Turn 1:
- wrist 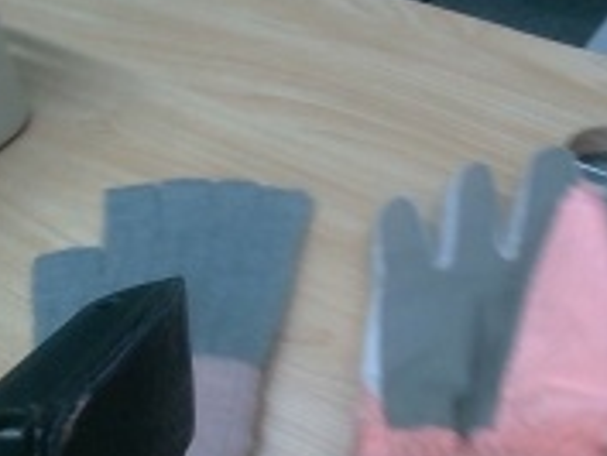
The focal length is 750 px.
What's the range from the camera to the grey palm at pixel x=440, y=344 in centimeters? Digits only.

24.6

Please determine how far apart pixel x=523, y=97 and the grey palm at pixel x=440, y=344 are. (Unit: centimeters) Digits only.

20.0

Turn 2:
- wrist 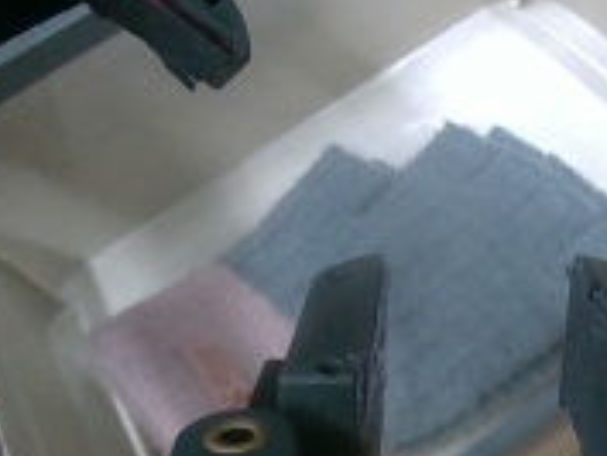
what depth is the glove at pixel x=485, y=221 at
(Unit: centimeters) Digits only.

23.7

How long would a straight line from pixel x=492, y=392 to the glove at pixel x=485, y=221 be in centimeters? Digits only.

5.6

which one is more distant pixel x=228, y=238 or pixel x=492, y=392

pixel x=228, y=238

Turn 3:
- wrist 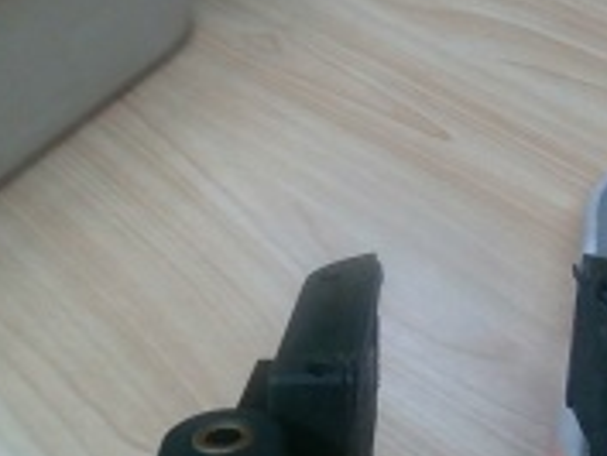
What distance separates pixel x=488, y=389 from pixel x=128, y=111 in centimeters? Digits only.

19.3

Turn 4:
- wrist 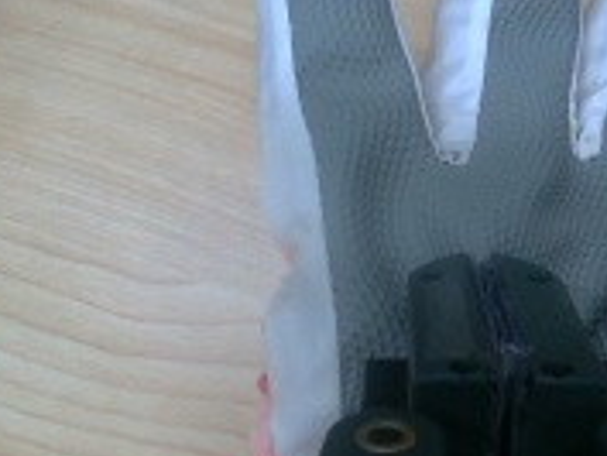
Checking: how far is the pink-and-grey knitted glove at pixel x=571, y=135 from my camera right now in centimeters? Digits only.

15.7

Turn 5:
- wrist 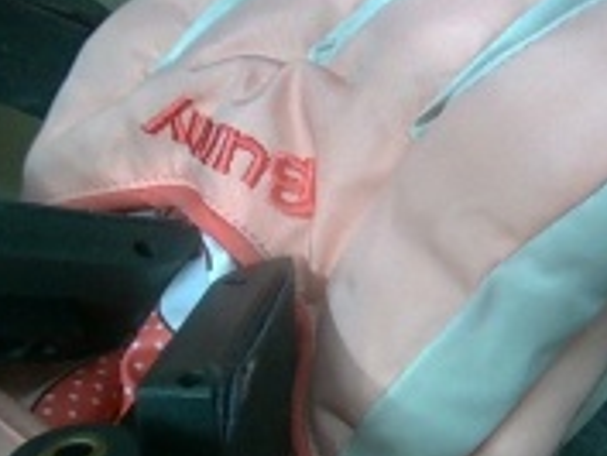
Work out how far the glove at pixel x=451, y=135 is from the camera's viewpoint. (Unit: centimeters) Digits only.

7.6

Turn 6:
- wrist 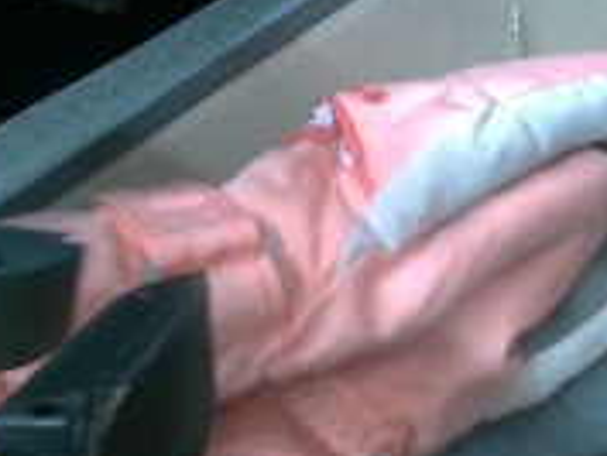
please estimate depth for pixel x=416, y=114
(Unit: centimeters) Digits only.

17.7

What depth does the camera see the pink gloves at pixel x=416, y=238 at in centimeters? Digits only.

16.7

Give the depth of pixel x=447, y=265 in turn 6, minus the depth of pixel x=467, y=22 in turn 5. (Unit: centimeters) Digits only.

7.9

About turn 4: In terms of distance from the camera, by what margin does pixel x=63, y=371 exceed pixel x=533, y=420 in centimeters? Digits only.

10.4

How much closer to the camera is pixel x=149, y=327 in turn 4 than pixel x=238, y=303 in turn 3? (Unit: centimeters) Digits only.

7.6

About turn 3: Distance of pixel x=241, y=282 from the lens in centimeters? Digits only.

26.1

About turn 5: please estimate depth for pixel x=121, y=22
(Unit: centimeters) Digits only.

11.4

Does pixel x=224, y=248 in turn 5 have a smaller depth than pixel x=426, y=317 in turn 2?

Yes.

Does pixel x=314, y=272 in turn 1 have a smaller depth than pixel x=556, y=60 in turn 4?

No.

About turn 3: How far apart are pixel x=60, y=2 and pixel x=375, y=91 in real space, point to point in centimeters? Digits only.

12.0

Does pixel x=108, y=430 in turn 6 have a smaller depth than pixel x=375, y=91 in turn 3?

Yes.

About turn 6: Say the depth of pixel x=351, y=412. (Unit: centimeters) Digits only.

16.6

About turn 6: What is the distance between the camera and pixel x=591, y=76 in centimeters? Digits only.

18.1

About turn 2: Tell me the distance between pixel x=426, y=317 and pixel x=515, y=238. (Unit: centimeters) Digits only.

3.8

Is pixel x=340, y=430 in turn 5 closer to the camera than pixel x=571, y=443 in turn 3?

Yes.

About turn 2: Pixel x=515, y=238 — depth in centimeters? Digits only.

23.2

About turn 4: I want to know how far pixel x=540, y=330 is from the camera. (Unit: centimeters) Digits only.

8.4

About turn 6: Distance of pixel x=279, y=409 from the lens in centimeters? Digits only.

16.4

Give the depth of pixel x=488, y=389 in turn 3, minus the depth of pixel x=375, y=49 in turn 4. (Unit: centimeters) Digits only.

6.1

